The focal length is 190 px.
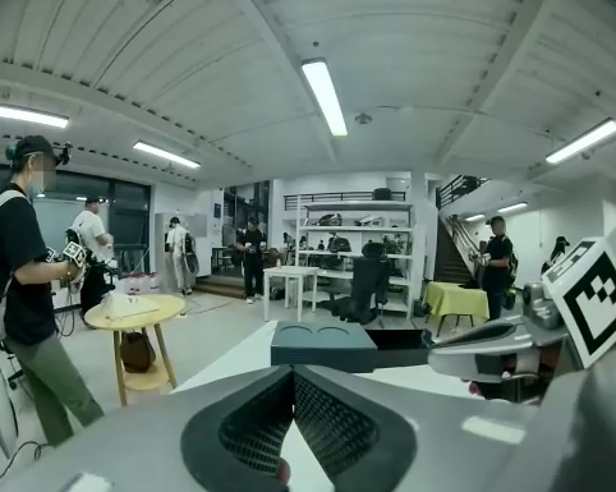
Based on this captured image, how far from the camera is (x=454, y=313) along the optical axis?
2122 mm

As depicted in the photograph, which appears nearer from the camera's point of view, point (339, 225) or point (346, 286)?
point (339, 225)

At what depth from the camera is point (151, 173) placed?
11.997 feet

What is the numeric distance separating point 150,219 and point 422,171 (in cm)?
601.5

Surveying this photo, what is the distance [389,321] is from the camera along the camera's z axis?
9.214 ft

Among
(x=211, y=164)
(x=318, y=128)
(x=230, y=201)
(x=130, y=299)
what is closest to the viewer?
(x=130, y=299)

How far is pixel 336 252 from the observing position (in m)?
3.250

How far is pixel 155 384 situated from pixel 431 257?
20.679 ft

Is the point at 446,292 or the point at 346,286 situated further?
the point at 346,286

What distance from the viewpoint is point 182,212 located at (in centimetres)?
456.4

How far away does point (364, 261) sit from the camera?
1.916 m

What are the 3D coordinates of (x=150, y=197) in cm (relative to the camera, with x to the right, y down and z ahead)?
(-382.4, -132.4, 390.8)

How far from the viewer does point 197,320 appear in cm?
246.5

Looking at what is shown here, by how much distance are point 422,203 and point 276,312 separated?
3319mm

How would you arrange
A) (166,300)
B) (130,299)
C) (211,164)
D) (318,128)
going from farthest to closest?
(211,164), (318,128), (166,300), (130,299)

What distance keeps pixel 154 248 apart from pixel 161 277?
2.524 ft

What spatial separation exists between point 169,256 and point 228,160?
8.210ft

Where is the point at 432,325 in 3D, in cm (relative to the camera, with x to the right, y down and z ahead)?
(201.8, 120.3, 264.8)

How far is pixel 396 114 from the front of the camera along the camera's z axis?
2.356m

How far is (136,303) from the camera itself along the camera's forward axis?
0.812 meters

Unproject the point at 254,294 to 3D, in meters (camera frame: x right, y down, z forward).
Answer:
(-1.095, 0.992, 3.791)

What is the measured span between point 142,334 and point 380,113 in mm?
3374

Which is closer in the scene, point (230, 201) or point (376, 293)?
point (376, 293)
